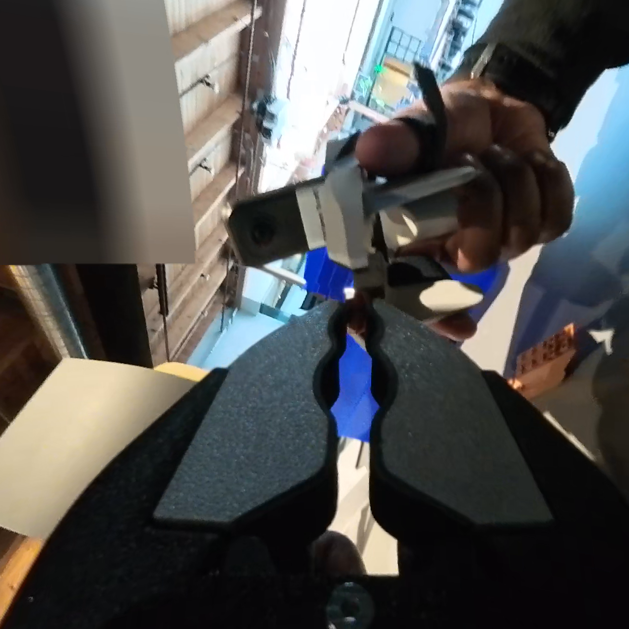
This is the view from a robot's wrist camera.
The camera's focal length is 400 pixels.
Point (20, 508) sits 640mm from the camera.
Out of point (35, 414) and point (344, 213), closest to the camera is point (344, 213).
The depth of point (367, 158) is 169mm.
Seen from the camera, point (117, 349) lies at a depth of 4452mm.
